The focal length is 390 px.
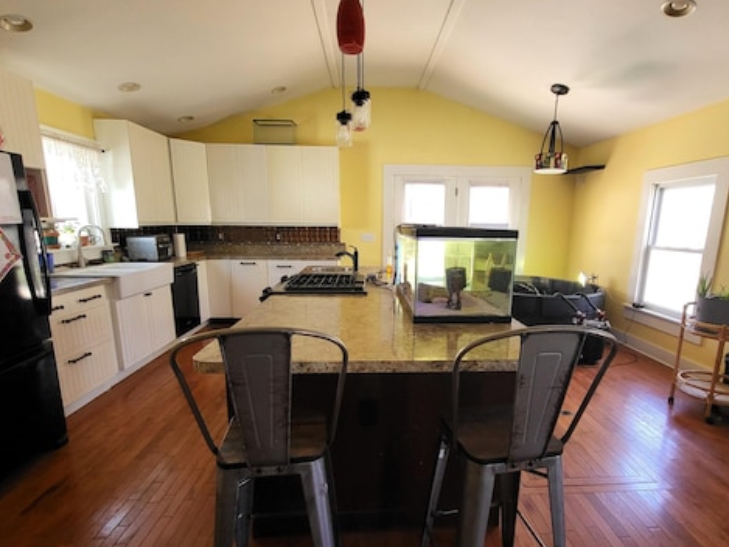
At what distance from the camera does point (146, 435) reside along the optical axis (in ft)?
8.07

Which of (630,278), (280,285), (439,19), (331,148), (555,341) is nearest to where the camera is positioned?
(555,341)

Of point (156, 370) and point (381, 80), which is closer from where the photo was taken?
point (156, 370)

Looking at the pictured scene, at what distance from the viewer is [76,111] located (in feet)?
12.1

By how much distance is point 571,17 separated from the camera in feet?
8.66

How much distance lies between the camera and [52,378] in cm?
226

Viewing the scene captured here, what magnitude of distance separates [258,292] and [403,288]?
10.4ft

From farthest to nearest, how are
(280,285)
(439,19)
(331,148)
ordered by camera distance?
(331,148)
(439,19)
(280,285)

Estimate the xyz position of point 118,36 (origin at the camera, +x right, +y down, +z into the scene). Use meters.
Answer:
(-1.67, -1.61, 2.91)

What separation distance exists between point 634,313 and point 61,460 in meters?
4.87

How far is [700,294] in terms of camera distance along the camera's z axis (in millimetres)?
2635

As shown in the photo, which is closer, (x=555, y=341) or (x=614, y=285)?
(x=555, y=341)

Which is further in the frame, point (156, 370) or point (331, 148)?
point (331, 148)

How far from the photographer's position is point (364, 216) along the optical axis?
5263 mm

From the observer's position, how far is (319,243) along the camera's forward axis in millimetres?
5198

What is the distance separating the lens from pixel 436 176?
515 centimetres

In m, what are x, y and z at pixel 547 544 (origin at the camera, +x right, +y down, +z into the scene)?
(0.80, 1.19, 1.56)

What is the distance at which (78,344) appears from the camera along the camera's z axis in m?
2.75

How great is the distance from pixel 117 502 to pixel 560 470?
2010mm

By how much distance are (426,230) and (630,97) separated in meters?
3.09

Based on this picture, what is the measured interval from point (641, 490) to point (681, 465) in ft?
1.34

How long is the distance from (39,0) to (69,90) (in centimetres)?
121

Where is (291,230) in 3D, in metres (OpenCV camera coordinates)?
(-0.93, -0.53, 5.20)
